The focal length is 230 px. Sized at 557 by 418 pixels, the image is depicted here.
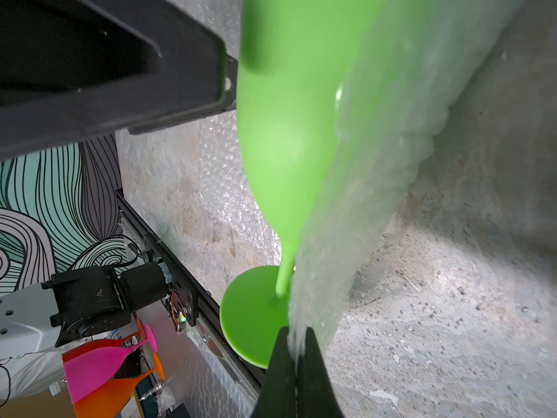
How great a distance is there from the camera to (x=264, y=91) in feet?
0.235

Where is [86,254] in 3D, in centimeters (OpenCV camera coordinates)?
(-48.5, 10.7, 62.9)

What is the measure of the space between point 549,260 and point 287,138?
0.386 feet

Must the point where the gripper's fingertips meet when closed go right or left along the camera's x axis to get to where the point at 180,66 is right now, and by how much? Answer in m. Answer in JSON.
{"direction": "left", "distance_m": 0.032}

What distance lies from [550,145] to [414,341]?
0.374 feet

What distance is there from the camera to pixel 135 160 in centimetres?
45.7

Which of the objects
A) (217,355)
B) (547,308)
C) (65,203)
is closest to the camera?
(547,308)

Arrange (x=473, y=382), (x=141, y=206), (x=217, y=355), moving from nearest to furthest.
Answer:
1. (x=473, y=382)
2. (x=217, y=355)
3. (x=141, y=206)

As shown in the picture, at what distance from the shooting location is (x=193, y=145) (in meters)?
0.284

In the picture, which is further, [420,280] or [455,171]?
[420,280]

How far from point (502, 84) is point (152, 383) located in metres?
0.865

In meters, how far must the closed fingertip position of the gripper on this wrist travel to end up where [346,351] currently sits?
0.108

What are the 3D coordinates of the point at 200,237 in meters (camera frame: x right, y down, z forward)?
(-0.103, 0.036, 0.322)

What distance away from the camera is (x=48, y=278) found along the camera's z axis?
1.968 feet

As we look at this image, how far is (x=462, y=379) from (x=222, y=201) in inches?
9.16

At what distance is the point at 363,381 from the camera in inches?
6.80

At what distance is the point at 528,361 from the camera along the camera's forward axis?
0.101 m

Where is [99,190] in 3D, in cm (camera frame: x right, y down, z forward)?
(-43.0, -4.2, 59.5)

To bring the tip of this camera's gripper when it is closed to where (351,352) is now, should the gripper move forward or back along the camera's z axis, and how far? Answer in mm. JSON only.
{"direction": "forward", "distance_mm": 80}

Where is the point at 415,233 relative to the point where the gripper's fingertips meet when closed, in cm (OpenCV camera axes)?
(6.9, -3.7, 3.0)

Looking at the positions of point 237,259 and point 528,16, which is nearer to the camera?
point 528,16

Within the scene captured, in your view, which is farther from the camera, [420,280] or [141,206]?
[141,206]

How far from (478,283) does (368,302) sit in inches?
2.54

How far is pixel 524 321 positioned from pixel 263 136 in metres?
0.138

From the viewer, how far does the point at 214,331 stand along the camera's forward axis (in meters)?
0.344

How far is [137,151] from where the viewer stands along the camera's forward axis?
17.13 inches

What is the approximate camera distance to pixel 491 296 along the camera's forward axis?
106 millimetres
